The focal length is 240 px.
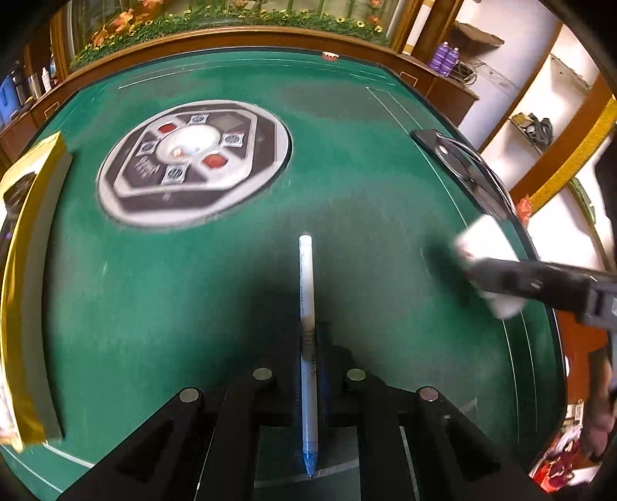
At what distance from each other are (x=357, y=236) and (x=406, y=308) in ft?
0.203

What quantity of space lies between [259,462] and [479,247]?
0.567ft

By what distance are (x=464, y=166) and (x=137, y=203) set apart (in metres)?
0.347

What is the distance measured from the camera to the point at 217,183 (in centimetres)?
16.7

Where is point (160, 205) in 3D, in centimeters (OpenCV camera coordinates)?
(-10.9, -4.6, 15.0)

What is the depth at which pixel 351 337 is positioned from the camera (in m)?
0.136

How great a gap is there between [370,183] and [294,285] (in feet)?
0.397

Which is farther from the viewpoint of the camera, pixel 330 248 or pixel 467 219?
pixel 467 219

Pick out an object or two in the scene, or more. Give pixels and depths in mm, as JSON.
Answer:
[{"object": "pen", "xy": [307, 293], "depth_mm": 136}]

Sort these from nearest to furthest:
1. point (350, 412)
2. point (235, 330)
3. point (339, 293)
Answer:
1. point (350, 412)
2. point (235, 330)
3. point (339, 293)

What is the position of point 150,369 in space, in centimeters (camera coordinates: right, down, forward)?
(-8.8, 5.9, 10.5)

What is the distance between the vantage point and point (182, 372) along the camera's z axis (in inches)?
4.29

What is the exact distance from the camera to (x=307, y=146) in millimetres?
205

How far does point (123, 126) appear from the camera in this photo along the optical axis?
0.617 feet

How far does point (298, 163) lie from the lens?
192 mm

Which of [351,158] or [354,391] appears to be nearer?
[354,391]

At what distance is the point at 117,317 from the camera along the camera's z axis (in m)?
0.112

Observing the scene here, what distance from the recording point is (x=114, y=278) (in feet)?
0.397
